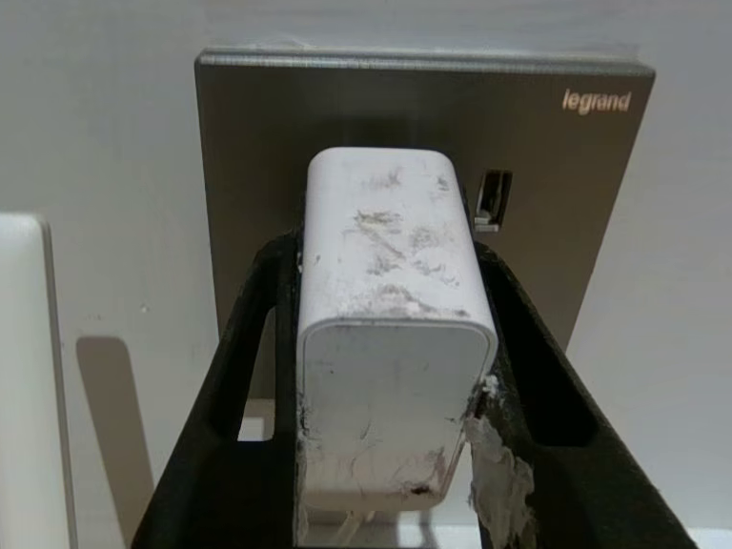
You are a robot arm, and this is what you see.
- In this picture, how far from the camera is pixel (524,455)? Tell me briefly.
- The camera is 8.2 cm from pixel (524,455).
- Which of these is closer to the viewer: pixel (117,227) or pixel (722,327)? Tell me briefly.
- Pixel (117,227), by the look of it.
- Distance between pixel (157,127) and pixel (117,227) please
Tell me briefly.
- My estimate is 2.7 cm.
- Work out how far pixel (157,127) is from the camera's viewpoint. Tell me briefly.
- I'd say 12.5 cm.
